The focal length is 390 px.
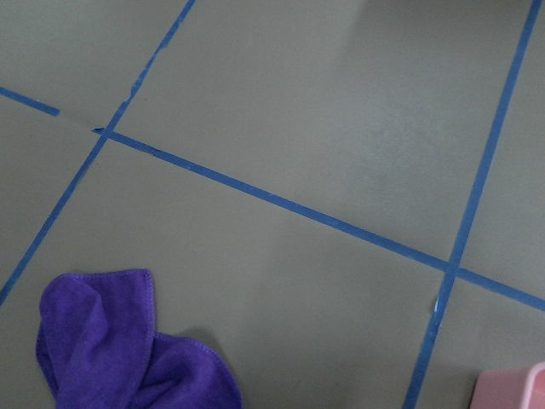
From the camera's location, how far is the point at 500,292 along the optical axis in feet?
1.21

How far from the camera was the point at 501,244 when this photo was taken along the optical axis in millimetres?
383

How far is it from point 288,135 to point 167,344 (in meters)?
0.25

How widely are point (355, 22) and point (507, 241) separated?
31.0 centimetres

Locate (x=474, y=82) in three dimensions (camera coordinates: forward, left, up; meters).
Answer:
(0.447, -0.228, 0.137)

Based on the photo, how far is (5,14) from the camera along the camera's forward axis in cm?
55.1

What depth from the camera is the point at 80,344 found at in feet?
1.17

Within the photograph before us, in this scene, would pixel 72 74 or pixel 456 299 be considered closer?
pixel 456 299

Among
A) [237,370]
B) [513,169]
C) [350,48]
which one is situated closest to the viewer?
[237,370]

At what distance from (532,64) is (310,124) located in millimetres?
263

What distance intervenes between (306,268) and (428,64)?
0.28m

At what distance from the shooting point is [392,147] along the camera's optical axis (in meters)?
0.43

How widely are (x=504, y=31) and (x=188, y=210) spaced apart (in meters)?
0.43

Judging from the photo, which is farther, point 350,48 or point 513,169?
point 350,48

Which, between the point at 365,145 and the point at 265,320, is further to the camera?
the point at 365,145

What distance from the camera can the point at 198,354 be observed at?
0.35 meters

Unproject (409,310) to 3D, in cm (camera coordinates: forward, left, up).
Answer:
(37.1, -12.8, -10.1)

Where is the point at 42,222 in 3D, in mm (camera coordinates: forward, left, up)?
(436, 257, -22)

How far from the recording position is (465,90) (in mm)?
444

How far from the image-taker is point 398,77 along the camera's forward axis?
457 mm

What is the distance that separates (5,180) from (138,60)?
21.4 cm

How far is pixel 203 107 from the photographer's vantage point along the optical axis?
18.46 inches

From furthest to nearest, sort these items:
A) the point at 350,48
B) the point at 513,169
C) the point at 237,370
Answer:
the point at 350,48
the point at 513,169
the point at 237,370
